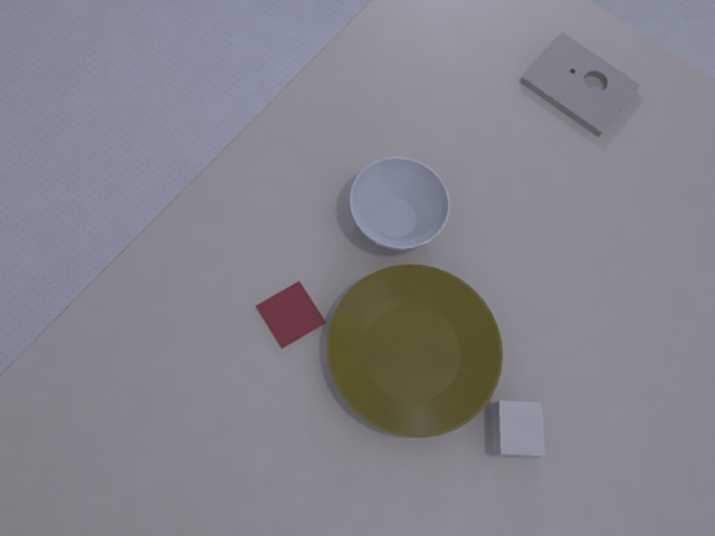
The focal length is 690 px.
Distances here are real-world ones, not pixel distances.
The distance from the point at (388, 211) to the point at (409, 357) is 16 cm.
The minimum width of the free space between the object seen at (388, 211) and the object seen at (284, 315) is 8 cm.
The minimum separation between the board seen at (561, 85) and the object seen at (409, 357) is 26 cm.
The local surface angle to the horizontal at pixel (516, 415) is 0 degrees.
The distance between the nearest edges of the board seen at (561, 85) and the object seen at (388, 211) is 19 cm.
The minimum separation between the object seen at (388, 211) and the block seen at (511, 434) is 17 cm.
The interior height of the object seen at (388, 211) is 4 cm.
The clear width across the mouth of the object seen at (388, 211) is 10 cm.
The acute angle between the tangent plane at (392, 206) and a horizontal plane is 0 degrees.
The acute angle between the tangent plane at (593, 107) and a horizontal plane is 0 degrees.
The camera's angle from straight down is 21 degrees.
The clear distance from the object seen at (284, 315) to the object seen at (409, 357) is 2 cm.
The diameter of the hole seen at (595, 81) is 3 cm.
